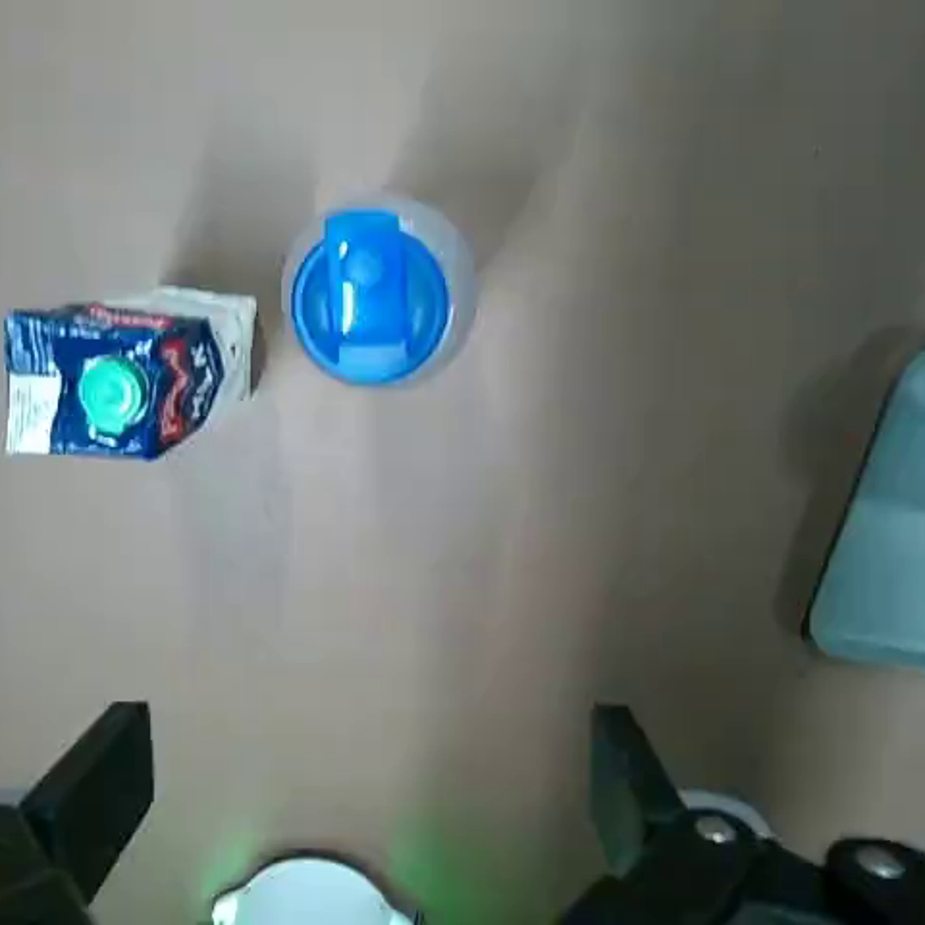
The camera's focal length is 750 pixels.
> In the approach direction, what's the distance between the fingertips and the green cap located at (110, 384)? Measure in m.
0.213 meters
> From the wrist cam's point of view, where is the green cap located at (110, 384) relative to the gripper's aim, horizontally and vertically? Measure in m.
0.143 meters to the left and 0.067 meters up
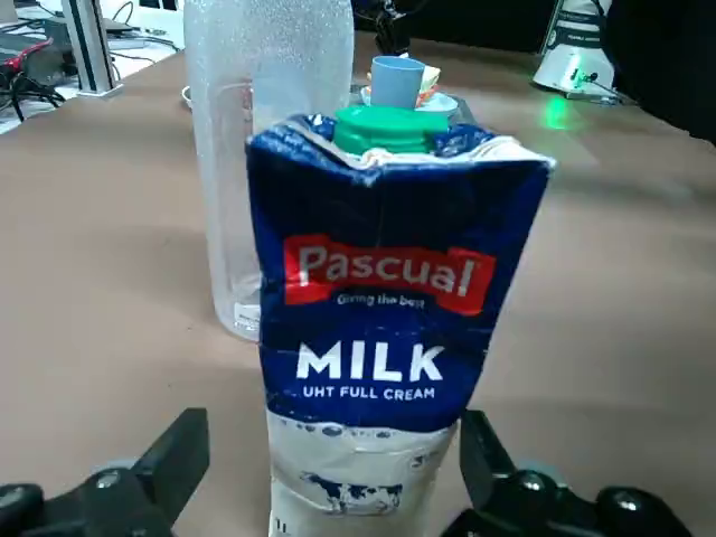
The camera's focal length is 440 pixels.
> From the wrist cam's point of view, where is the green cap located at (364, 128) relative to the gripper's aim, horizontally and vertically? Measure in m.
0.010 meters to the right and 0.096 meters up
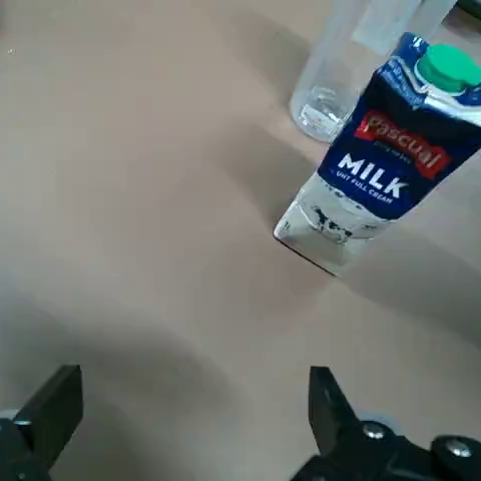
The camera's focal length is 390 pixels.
> From the wrist cam's point of view, where is the green cap located at (447, 67) relative to the gripper's aim, horizontally and vertically? Measure in m.
0.139 meters to the right and 0.144 meters up
